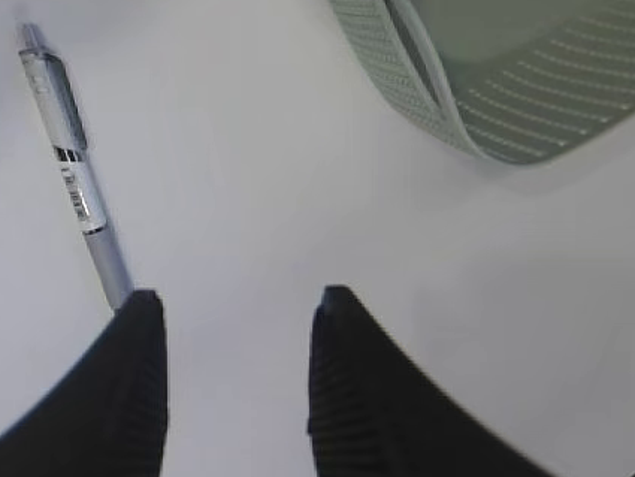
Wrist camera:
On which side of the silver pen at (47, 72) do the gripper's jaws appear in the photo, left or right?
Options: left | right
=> right
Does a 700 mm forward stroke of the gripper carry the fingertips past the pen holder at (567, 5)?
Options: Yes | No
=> Yes
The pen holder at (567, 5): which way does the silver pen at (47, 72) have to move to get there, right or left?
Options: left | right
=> right
